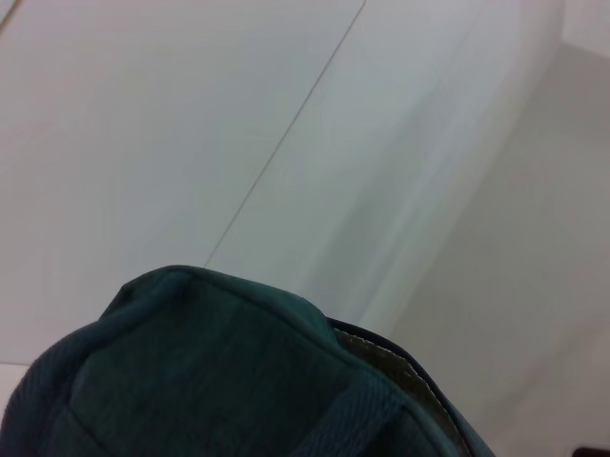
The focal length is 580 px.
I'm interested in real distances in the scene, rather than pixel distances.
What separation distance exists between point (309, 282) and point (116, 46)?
56.9cm

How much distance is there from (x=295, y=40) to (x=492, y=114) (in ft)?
2.654

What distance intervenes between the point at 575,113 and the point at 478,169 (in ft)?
1.116

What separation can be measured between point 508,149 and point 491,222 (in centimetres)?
20.0

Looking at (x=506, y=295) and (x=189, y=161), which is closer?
(x=189, y=161)

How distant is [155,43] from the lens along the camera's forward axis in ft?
1.592

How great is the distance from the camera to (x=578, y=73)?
5.089 ft

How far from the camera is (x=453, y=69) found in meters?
1.000

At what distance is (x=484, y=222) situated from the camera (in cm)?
153.4

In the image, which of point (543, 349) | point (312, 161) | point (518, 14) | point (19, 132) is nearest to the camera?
point (19, 132)

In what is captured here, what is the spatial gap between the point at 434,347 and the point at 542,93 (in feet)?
2.401

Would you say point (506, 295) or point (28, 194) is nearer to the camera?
point (28, 194)

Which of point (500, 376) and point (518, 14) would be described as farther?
point (500, 376)

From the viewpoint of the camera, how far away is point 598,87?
1537 mm

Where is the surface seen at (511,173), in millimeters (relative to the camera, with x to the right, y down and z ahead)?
(560, -153, 1543)

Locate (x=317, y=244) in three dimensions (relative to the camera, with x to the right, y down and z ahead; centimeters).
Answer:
(3.0, 2.0, 91.1)

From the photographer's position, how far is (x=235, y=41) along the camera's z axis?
55.7 cm

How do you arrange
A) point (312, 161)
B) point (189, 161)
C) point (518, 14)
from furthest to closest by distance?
point (518, 14) > point (312, 161) > point (189, 161)

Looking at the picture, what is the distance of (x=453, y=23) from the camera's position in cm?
91.1

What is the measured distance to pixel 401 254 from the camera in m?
1.273

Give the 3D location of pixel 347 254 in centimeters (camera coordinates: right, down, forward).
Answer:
(8.6, 4.1, 102.6)

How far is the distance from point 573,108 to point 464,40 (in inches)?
28.30

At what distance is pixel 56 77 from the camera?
0.430 metres
